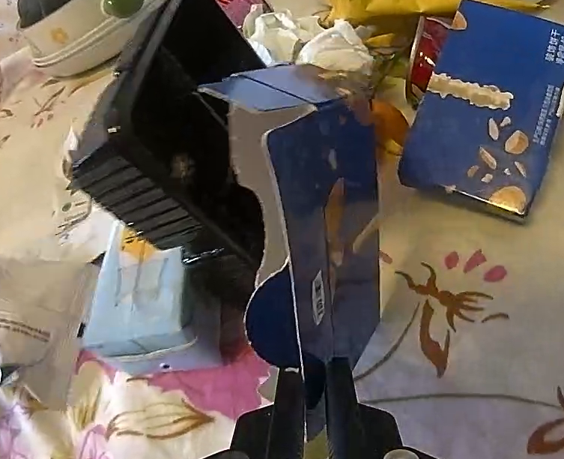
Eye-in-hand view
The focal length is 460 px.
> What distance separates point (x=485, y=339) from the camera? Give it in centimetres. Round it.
16 cm.
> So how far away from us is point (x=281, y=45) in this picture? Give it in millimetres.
236 mm.
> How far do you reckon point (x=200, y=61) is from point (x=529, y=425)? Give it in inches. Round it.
7 in.
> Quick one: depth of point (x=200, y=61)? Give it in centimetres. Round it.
17 cm.
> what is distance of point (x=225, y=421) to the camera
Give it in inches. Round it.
7 in.
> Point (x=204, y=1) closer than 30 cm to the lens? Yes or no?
Yes.
